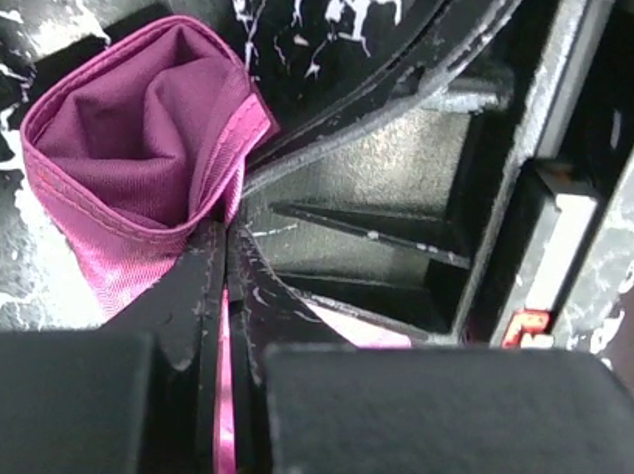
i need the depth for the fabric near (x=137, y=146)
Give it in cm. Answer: 16.4 centimetres
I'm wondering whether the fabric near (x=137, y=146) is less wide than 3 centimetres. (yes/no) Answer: No
